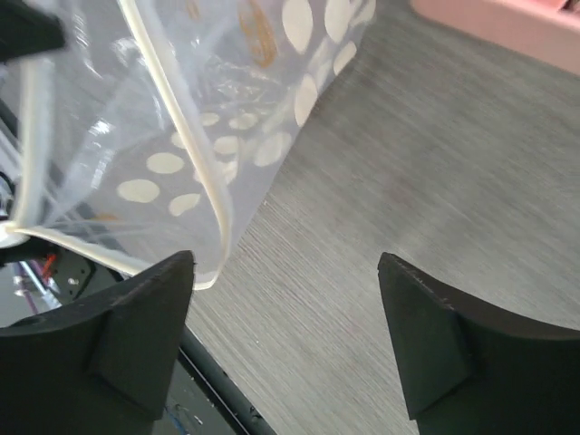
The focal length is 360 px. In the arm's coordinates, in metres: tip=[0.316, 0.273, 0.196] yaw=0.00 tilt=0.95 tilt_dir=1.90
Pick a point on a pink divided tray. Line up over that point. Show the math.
Pink divided tray: at (538, 29)
Spot straight below the gripper: (371, 238)
Offset right in the picture ~ 0.110 m
Offset up in the picture ~ 0.128 m
Picture right, in the arm's axes = (cos(yaw), sin(yaw)) = (cos(0.00), sin(0.00)) = (1.000, 0.000)
Picture up, in the arm's axes = (-sin(yaw), cos(yaw)) = (0.000, 1.000)
Move = offset right * picture right + offset up * picture up = 0.110 * (1.000, 0.000) + 0.128 * (0.000, 1.000) = (0.110, 0.128) m
New position = tip + move = (0.316, 0.273) + (0.110, 0.128) = (0.426, 0.401) m
Distance to move = sqrt(0.110**2 + 0.128**2) = 0.169 m
Lined up to begin with (within 0.02 m)? 0.169 >= 0.02, so no
